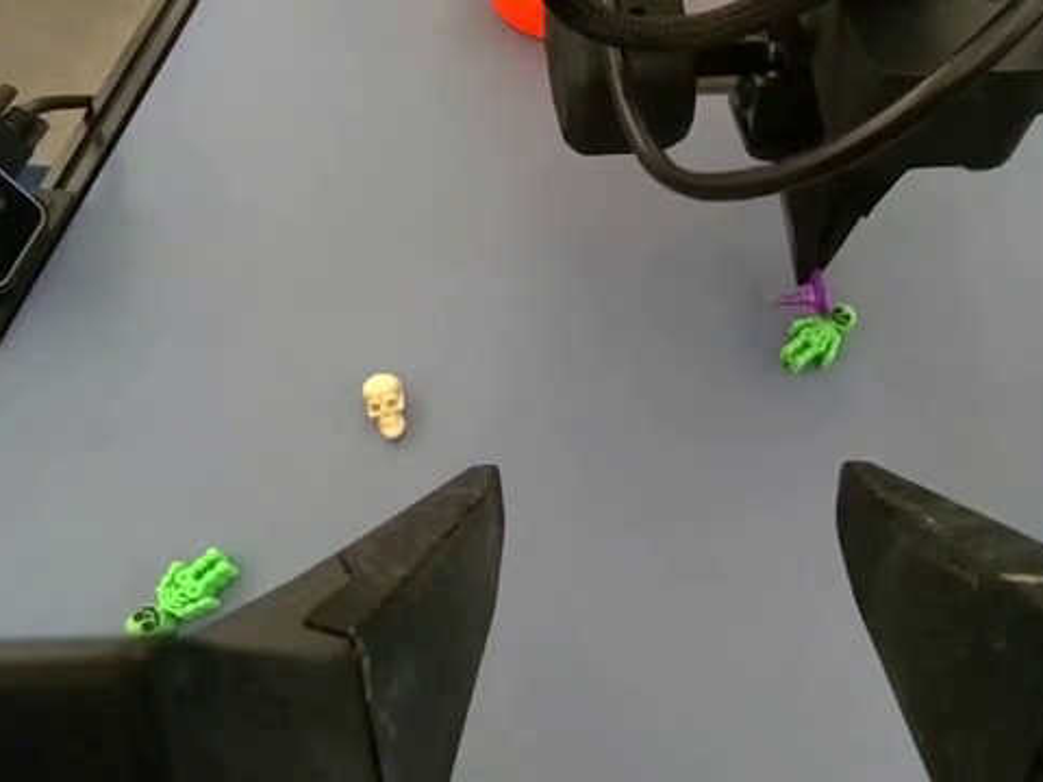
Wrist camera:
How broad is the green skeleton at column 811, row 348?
about 20 mm
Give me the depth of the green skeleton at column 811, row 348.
about 271 mm
